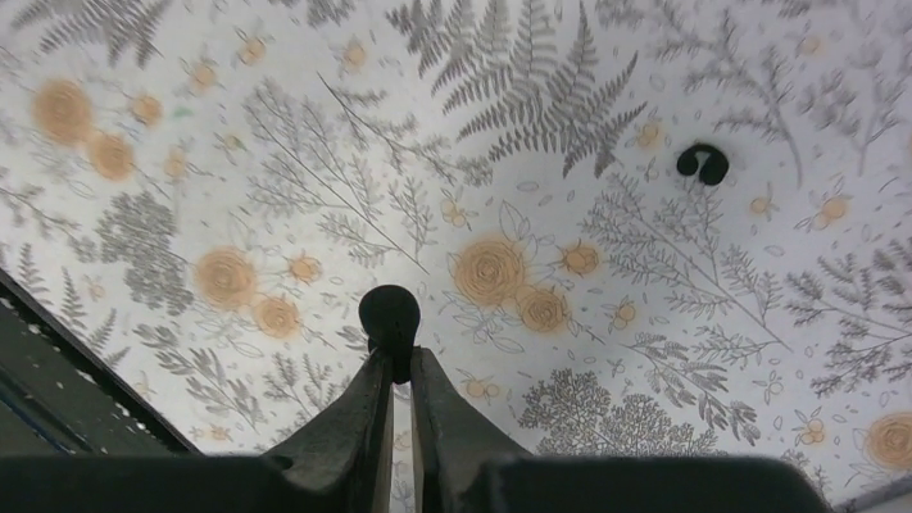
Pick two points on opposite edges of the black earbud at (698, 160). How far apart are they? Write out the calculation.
Actual span ≈ 2.6 cm
Edges: (681, 154), (727, 172)
Span in the image = √((727 - 681)² + (172 - 154)²) = 49 px
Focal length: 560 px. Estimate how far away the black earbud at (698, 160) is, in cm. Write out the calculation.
Distance = focal length × actual span / span in the image = 560 × 2.6 / 49 = 29.7 cm
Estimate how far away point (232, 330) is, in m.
0.371
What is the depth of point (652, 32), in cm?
30.9
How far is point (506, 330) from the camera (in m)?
0.354
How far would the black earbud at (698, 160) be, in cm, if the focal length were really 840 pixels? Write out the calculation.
Distance = focal length × actual span / span in the image = 840 × 2.6 / 49 = 44.6 cm
